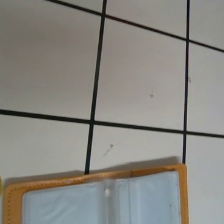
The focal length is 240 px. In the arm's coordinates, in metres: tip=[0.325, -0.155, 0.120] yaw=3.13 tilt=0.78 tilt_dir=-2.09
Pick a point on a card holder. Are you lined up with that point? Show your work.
Card holder: at (99, 203)
Spot straight below the gripper: (57, 156)
Offset right in the image ≈ 0.033 m
Offset up in the image ≈ -0.038 m
Image right, in the arm's axes = (cos(yaw), sin(yaw)) = (cos(3.13), sin(3.13)) = (-1.000, 0.012)
Image up, in the arm's axes = (-sin(yaw), cos(yaw)) = (-0.012, -1.000)
Move = offset right · image right + offset up · image up = 0.033 · (-1.000, 0.012) + (-0.038) · (-0.012, -1.000) = (-0.033, 0.038) m
New position = tip + move = (0.325, -0.155) + (-0.033, 0.038) = (0.292, -0.117) m
Distance to move = √((-0.033)² + 0.038²) = 0.050 m
Lined up (within 0.02 m)? 0.050 ≥ 0.02, so no
